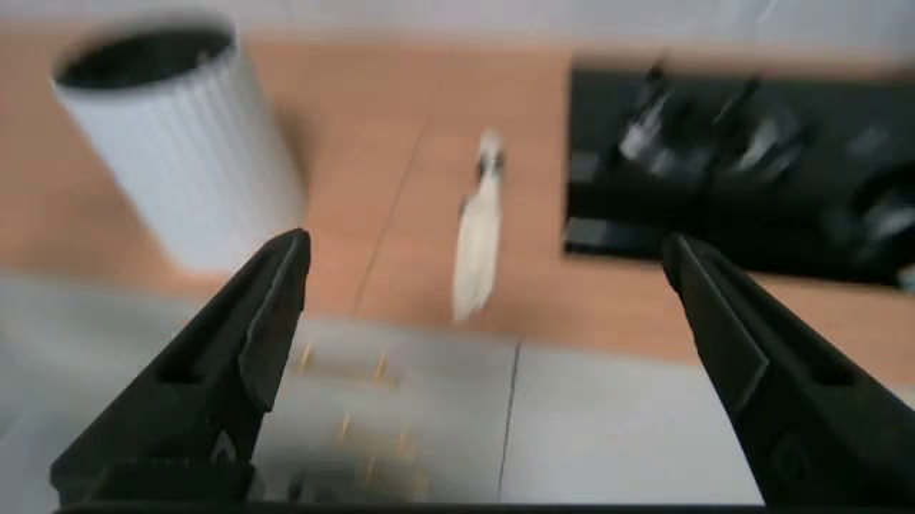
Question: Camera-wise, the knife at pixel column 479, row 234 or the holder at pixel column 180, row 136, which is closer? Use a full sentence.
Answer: From the camera's viewpoint, the closer of the knife at pixel column 479, row 234 and the holder at pixel column 180, row 136 is the holder.

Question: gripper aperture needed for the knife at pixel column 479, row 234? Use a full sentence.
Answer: Measured across, the knife at pixel column 479, row 234 comes to 1.7 inches.

